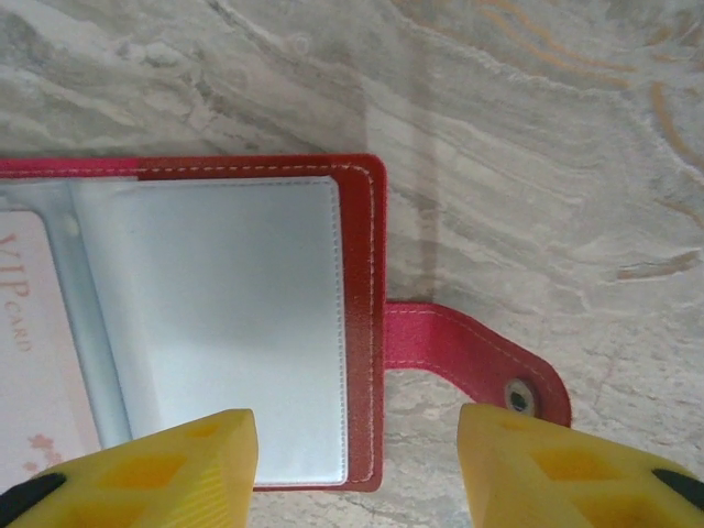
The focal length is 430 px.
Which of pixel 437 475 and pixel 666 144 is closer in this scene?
pixel 666 144

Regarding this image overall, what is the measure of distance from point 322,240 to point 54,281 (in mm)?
71

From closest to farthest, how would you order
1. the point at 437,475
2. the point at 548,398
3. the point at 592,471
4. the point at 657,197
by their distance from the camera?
1. the point at 592,471
2. the point at 548,398
3. the point at 657,197
4. the point at 437,475

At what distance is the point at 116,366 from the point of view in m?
0.11

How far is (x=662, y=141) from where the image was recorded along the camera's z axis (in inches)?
4.33

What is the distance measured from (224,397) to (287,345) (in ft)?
0.08

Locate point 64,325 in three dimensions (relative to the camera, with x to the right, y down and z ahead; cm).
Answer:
(-7.8, 1.6, 11.5)

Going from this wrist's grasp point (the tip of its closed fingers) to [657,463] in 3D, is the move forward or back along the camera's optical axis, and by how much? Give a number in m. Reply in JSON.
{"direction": "back", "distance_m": 0.028}

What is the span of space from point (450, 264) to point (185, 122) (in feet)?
0.25

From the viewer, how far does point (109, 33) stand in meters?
0.10

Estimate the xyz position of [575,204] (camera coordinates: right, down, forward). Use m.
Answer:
(0.060, -0.016, 0.114)

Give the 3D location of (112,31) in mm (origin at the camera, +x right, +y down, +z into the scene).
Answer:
(-54, -52, 95)

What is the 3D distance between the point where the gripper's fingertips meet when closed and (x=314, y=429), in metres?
0.04

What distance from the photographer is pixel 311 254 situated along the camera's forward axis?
4.31 inches

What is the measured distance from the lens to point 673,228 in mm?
118

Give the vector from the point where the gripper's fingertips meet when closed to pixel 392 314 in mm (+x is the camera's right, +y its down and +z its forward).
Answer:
(10, -22, 27)

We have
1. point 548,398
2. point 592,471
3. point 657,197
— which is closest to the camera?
point 592,471

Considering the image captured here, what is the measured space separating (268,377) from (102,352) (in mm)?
44

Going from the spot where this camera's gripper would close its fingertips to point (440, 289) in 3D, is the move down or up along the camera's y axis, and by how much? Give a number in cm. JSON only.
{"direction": "up", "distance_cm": 2.8}

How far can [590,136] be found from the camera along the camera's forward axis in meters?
0.11

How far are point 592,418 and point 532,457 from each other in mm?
88

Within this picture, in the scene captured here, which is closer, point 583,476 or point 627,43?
point 583,476

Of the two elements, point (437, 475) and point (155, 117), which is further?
point (437, 475)

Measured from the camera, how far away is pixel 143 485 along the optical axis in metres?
0.07

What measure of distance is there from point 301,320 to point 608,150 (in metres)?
0.09

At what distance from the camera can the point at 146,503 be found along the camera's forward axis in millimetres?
58

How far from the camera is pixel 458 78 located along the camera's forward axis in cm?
10.2
